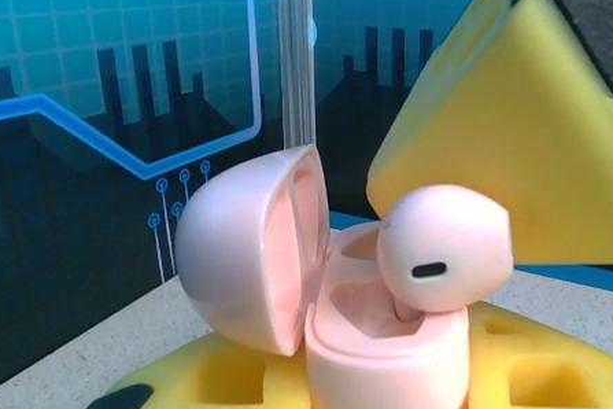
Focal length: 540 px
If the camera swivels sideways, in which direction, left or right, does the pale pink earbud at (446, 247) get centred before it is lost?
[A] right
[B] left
[A]
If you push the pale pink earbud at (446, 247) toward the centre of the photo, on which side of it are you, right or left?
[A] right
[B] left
[A]
